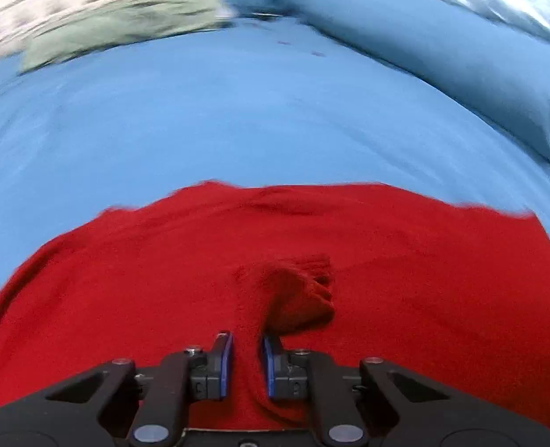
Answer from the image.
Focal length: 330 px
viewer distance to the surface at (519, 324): 14.3 centimetres
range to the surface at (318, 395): 7.2 centimetres
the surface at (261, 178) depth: 26.2 centimetres
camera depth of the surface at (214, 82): 44.9 centimetres
